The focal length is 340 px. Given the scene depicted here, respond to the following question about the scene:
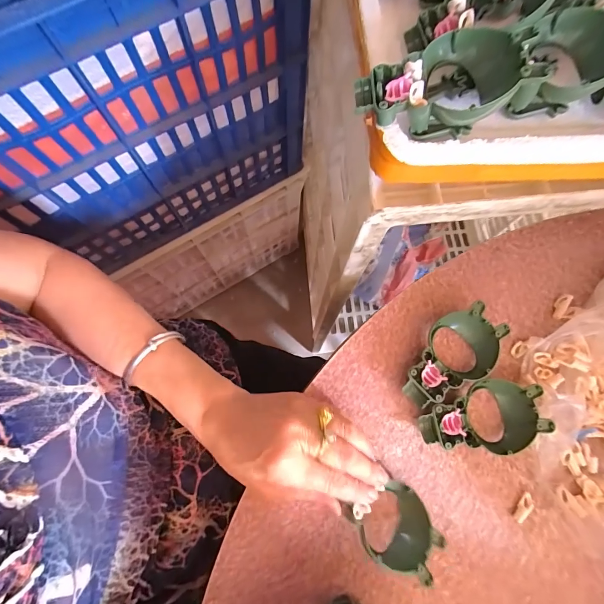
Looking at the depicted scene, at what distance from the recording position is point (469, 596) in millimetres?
272

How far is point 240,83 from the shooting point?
1.447ft

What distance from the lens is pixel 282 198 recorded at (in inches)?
30.34

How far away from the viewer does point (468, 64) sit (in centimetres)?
20.2

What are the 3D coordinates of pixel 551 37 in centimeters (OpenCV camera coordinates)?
(16.7, -17.7, 22.5)

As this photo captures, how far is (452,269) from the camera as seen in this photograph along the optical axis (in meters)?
0.33

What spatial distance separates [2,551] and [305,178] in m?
0.73

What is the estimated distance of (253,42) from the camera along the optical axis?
1.317ft

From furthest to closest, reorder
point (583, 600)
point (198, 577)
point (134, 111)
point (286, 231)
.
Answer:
point (286, 231), point (134, 111), point (198, 577), point (583, 600)

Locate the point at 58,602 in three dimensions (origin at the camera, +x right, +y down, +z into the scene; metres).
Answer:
(-0.139, 0.172, 0.191)

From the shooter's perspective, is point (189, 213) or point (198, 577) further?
point (189, 213)

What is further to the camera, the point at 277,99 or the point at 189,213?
the point at 189,213

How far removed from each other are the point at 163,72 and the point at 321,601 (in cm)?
54.3

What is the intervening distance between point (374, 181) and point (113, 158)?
0.37 m

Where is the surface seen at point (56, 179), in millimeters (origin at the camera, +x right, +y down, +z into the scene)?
(-307, -153, 420)

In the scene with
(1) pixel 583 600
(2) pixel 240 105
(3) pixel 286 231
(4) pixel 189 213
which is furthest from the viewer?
(3) pixel 286 231

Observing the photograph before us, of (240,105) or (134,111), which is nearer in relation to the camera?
(134,111)

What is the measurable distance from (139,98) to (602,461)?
0.60 m

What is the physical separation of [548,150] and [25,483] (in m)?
0.37

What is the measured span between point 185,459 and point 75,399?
0.410 ft

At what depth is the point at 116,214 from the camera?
531 millimetres

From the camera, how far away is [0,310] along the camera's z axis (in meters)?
0.23

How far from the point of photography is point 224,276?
100.3 centimetres
